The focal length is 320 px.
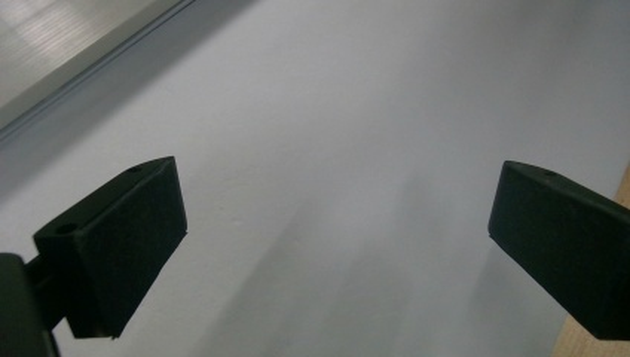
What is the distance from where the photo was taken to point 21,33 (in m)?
0.207

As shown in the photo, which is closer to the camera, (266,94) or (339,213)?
(339,213)

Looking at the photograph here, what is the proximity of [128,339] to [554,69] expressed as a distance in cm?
23.6

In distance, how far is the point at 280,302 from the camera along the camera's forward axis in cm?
12.2

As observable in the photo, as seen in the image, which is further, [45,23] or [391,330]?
[45,23]

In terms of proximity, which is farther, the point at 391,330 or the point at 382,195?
the point at 382,195

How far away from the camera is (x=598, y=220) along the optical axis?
0.206 ft

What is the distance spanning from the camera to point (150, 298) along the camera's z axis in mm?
128

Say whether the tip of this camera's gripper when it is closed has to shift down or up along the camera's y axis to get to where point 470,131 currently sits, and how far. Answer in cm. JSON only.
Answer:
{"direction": "up", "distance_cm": 2.5}

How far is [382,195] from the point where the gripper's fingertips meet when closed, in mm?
36

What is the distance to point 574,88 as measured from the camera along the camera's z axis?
16.3cm

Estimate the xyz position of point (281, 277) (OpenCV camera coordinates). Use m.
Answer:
(-0.013, 0.039, 0.127)

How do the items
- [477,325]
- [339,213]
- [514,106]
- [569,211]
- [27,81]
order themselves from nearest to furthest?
1. [569,211]
2. [477,325]
3. [339,213]
4. [514,106]
5. [27,81]

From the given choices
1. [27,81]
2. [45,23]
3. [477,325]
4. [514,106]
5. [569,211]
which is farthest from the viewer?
[45,23]

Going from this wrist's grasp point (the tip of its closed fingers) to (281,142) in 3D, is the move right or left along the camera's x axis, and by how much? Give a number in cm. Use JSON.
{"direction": "left", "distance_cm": 2.7}

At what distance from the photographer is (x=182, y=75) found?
193 millimetres

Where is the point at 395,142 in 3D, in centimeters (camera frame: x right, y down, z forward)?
(3.9, -1.8, 15.5)

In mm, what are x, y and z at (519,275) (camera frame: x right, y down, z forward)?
(76, 36, 120)

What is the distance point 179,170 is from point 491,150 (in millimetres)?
149

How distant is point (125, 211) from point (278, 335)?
0.239 ft

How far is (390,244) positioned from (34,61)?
227 millimetres

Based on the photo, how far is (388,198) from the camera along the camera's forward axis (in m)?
0.141

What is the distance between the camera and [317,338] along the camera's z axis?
0.115 m

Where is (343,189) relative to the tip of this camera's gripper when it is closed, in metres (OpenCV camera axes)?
(0.003, 0.003, 0.033)

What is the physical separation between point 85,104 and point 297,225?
15.1 centimetres

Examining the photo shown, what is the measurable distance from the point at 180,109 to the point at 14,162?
0.091 meters

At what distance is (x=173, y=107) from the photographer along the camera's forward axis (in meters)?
0.180
